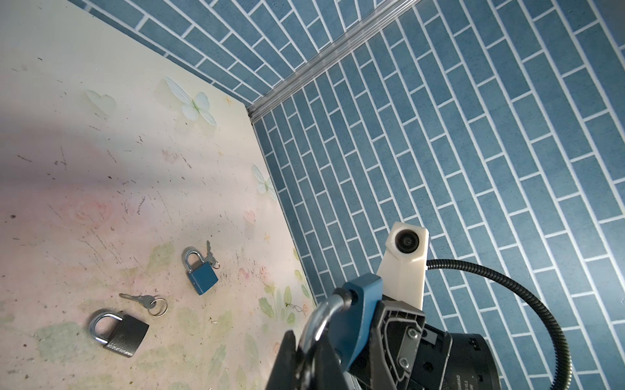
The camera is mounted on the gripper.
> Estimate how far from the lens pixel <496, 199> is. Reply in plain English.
Depth: 19.8 in.
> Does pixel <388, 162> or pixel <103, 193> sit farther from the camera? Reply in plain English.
Pixel <388, 162> lies farther out.
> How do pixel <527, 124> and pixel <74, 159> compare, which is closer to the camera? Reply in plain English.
I'd say pixel <74, 159>.
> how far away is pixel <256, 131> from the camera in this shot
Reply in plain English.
Its depth is about 29.5 in.
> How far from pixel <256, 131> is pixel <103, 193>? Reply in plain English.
Somewhere around 21.3 in.
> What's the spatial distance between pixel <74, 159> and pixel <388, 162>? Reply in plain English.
approx 23.7 in
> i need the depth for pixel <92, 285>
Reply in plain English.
9.2 in.
